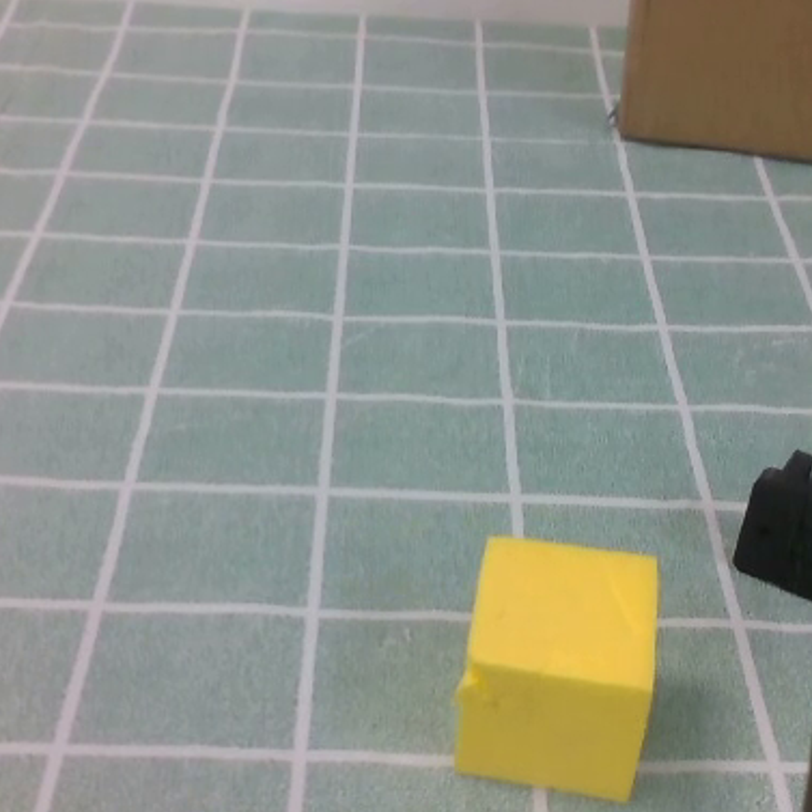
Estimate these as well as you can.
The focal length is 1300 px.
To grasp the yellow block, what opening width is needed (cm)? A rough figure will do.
3
